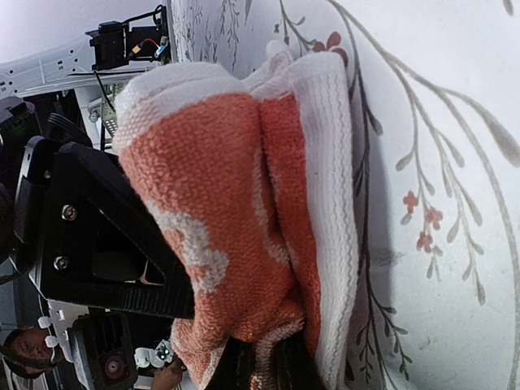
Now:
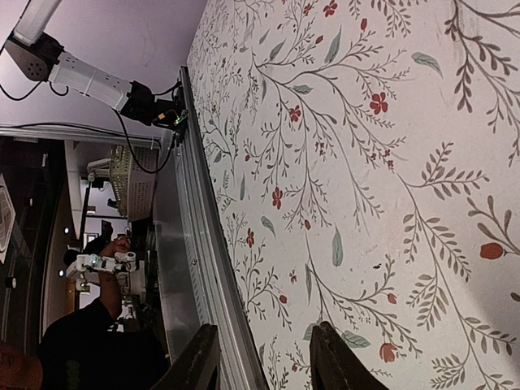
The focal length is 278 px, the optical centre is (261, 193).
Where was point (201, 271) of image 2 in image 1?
hidden
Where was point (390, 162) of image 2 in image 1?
out of view
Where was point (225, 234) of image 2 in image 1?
hidden
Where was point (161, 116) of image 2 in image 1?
[136, 49]
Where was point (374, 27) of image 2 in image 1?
out of view
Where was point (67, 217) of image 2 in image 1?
hidden
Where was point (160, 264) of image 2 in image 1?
hidden
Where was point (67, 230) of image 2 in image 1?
hidden
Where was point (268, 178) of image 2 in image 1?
hidden
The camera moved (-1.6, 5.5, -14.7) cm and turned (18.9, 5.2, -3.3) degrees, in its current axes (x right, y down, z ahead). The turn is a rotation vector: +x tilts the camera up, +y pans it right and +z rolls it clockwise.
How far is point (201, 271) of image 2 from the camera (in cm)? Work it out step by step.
Same point in image 1: hidden, so can't triangulate
Estimated depth ≈ 41.6 cm
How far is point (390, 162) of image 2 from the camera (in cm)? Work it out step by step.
Same point in image 1: out of view, so can't triangulate
Estimated depth ≈ 14.0 cm
